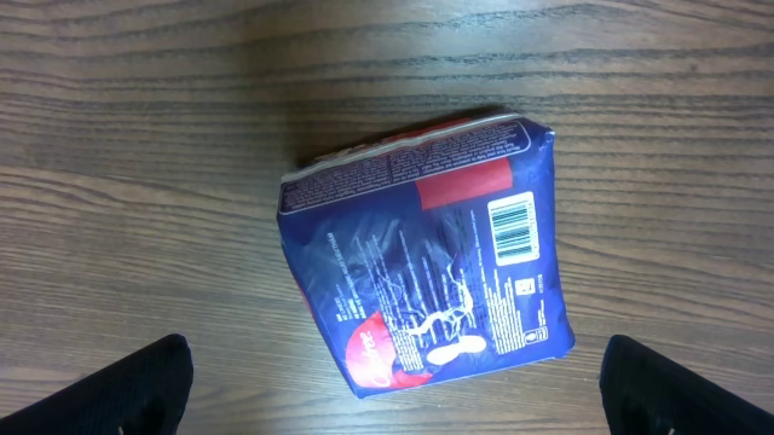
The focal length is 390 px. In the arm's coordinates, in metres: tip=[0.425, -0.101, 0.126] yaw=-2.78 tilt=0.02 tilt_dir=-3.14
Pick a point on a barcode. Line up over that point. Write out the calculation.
Barcode: at (512, 210)
Where the gripper would land: (382, 220)
Offset right in the image ≈ 0.052 m
Offset up in the image ≈ 0.005 m
Image right, in the arm's axes = (cos(yaw), sin(yaw)) = (cos(-2.78), sin(-2.78)) = (-0.935, -0.354)
Image up, in the arm's axes = (-sin(yaw), cos(yaw)) = (0.354, -0.935)
Move = offset right * image right + offset up * image up = 0.052 * (-0.935, -0.354) + 0.005 * (0.354, -0.935) = (-0.047, -0.023) m
Goal = tip + move = (0.425, -0.101) + (-0.047, -0.023) = (0.378, -0.124) m
Distance to move = sqrt((-0.047)^2 + (-0.023)^2) = 0.052 m
Lined up already (within 0.02 m)? 0.052 >= 0.02, so no
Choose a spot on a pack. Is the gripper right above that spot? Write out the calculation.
Pack: at (415, 216)
Where the gripper would land: (382, 220)
Offset right in the image ≈ 0.013 m
Offset up in the image ≈ 0.001 m
Image right, in the arm's axes = (cos(yaw), sin(yaw)) = (cos(-2.78), sin(-2.78)) = (-0.935, -0.354)
Image up, in the arm's axes = (-sin(yaw), cos(yaw)) = (0.354, -0.935)
Move = offset right * image right + offset up * image up = 0.013 * (-0.935, -0.354) + 0.001 * (0.354, -0.935) = (-0.012, -0.006) m
Goal = tip + move = (0.425, -0.101) + (-0.012, -0.006) = (0.413, -0.107) m
Distance to move = sqrt((-0.012)^2 + (-0.006)^2) = 0.013 m
Lined up (within 0.02 m)? 0.013 < 0.02, so yes
